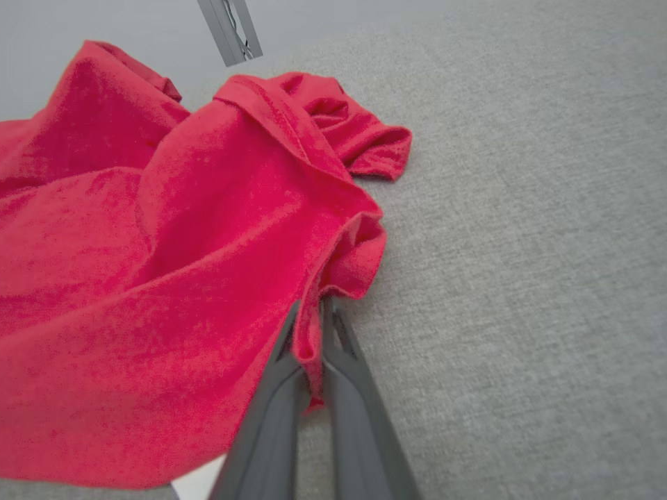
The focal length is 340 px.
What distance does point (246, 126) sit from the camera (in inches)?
5.91

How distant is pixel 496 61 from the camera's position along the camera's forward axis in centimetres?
21.2

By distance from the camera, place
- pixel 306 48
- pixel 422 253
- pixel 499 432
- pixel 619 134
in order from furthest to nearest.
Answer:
pixel 306 48 > pixel 619 134 > pixel 422 253 > pixel 499 432

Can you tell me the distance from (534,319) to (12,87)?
2.652 feet

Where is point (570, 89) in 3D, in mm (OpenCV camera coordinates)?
(118, -80, 181)

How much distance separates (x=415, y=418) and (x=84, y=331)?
11.3 cm

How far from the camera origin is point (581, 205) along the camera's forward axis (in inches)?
5.23

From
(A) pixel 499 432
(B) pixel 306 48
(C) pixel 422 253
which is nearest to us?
(A) pixel 499 432

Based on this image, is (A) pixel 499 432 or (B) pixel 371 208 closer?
(A) pixel 499 432

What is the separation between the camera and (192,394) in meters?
0.105

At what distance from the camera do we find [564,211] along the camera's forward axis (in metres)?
0.132

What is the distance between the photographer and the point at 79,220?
156mm

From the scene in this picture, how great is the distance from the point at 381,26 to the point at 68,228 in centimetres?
28.4

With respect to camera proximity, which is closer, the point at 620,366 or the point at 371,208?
the point at 620,366

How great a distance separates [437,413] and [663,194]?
0.390 feet

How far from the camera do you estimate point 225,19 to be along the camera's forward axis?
0.554 m

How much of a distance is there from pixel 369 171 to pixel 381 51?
0.487 ft

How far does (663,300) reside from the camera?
10.6 cm

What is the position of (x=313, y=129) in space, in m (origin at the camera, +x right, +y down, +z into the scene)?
(-0.009, -0.050, 0.147)

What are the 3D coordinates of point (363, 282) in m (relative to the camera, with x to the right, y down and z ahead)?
(0.010, 0.011, 0.118)

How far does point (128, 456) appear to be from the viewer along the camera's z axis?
0.097m

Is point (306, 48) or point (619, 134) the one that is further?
point (306, 48)

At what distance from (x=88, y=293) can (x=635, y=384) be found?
186 mm
